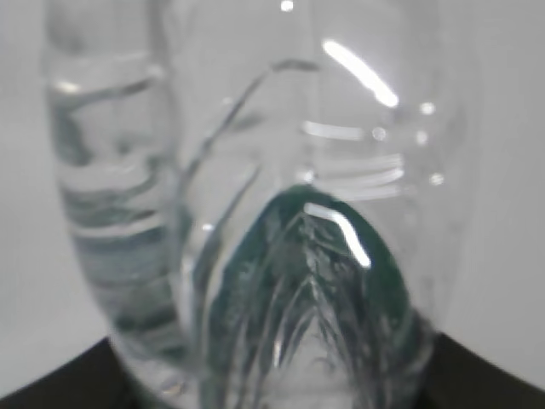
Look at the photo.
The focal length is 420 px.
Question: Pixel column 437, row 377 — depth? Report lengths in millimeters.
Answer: Its depth is about 66 millimeters.

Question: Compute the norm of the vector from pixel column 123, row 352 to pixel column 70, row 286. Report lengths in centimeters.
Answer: The distance is about 27.1 centimeters.

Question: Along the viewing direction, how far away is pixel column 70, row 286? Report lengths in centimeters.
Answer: About 31.2 centimeters.

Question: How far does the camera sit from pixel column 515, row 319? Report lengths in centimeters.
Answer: About 33.4 centimeters.

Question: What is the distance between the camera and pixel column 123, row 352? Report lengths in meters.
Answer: It's 0.076 meters away.

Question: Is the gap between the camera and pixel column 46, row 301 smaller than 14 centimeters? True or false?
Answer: false

